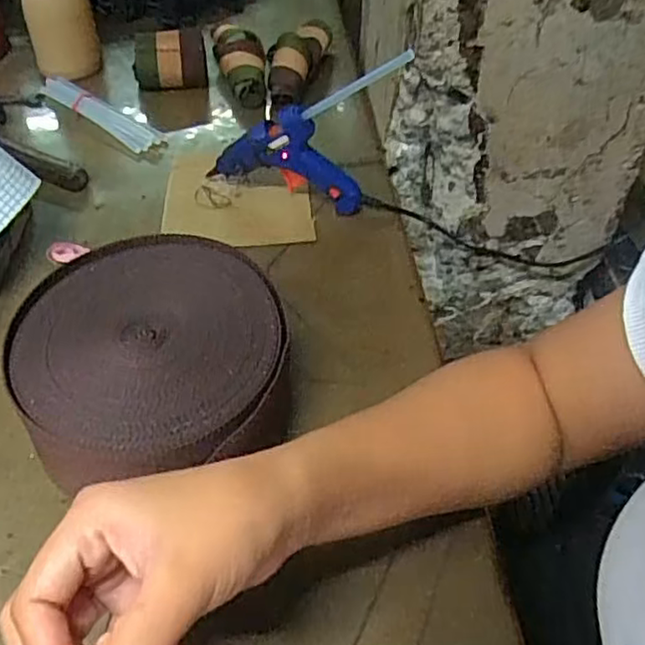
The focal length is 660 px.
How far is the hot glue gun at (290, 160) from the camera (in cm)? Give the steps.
Edge pixels: (217, 158), (362, 203)
Real size ~ 13.4 cm
Apparent size = sqrt((362 - 217)**2 + (203 - 158)**2) = 152 px
Depth = focal length * real size / apparent size = 660 * 13.4 / 152 = 58.2 cm
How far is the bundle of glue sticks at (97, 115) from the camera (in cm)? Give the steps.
Edge pixels: (44, 81), (158, 147)
Real size ~ 14.3 cm
Apparent size = sqrt((158 - 44)**2 + (147 - 81)**2) = 132 px
Depth = focal length * real size / apparent size = 660 * 14.3 / 132 = 71.5 cm
